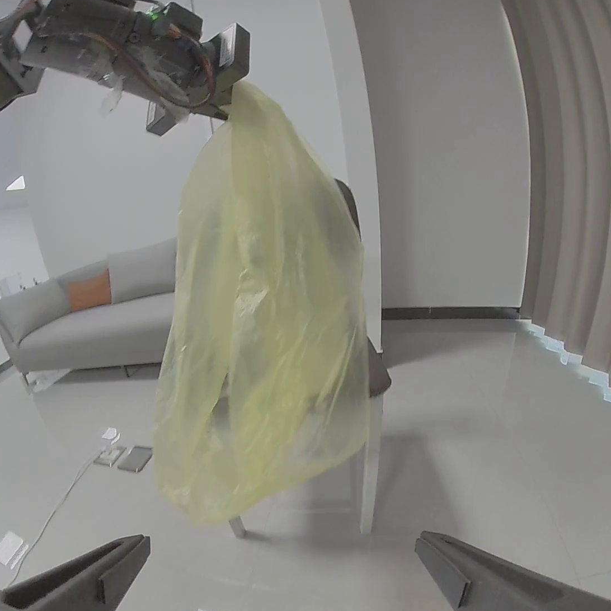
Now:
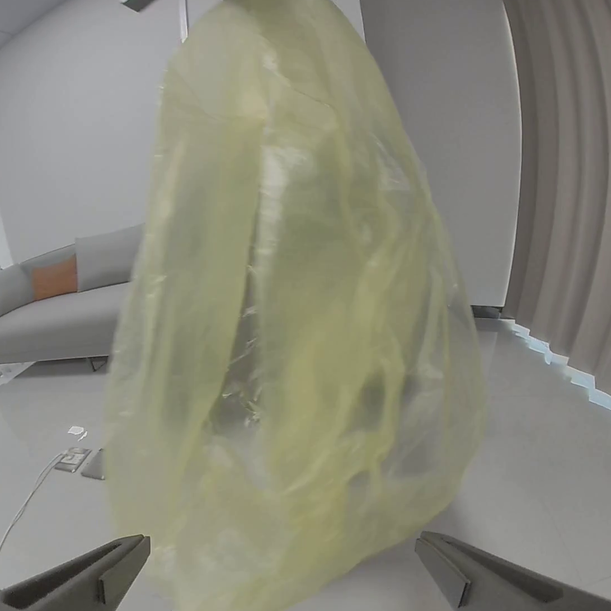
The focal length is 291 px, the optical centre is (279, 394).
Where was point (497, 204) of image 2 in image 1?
[509, 205]
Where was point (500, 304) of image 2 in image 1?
[517, 304]
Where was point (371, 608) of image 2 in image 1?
[367, 586]
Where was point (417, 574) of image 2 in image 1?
[412, 558]
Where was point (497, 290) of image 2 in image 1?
[513, 291]
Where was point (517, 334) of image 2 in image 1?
[534, 334]
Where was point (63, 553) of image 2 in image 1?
[99, 535]
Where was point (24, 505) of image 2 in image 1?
[65, 495]
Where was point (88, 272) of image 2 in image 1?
[120, 286]
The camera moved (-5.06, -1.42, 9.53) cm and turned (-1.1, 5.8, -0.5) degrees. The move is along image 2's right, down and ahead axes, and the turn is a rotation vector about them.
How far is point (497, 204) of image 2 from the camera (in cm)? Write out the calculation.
Match in image 1: (509, 205)
Lens distortion: too large to triangulate
Estimated depth ≈ 138.0 cm
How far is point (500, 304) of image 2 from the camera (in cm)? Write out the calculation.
Match in image 1: (517, 304)
Lens distortion: too large to triangulate
Estimated depth ≈ 171.8 cm
